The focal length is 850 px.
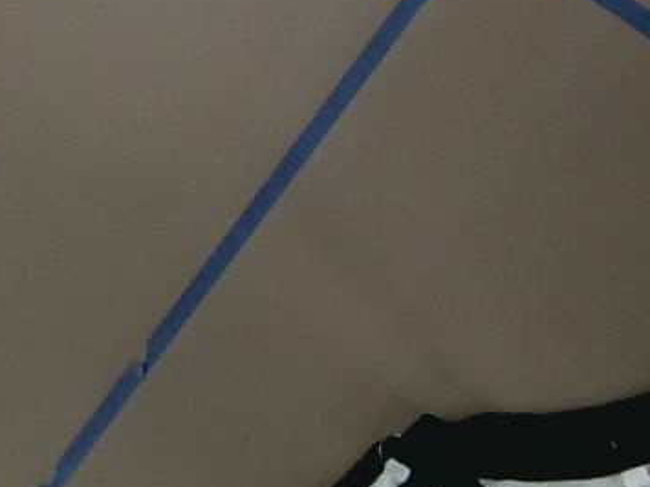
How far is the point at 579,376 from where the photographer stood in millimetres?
371

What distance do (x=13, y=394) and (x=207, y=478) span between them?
0.11 m

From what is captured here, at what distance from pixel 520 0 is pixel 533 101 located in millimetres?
46

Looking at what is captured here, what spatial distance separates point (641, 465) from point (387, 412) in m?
0.11

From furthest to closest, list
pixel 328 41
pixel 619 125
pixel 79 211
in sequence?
pixel 79 211
pixel 328 41
pixel 619 125

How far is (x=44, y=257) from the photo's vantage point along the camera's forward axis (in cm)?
42.7

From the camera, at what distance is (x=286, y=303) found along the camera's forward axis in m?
0.40

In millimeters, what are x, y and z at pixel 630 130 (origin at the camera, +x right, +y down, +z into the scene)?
(132, -49, 367)

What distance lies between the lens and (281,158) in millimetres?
400

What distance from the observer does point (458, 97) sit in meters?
0.38

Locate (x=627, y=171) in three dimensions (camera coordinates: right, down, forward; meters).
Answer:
(0.130, -0.031, 0.367)

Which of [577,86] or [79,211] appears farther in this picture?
[79,211]

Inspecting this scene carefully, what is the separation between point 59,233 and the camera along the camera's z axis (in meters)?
0.42

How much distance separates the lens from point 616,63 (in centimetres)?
36.8

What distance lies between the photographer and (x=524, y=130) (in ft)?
1.23

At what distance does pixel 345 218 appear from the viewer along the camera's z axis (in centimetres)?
39.3

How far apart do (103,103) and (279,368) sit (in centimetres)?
15.9

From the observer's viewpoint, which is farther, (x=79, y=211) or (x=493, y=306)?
(x=79, y=211)

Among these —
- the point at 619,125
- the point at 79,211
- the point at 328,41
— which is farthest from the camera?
the point at 79,211

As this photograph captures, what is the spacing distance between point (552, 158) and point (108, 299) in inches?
8.72

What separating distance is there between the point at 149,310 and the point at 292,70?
0.445 ft

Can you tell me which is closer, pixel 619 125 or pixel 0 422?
pixel 619 125

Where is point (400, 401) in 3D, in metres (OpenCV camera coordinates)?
(0.034, 0.071, 0.387)
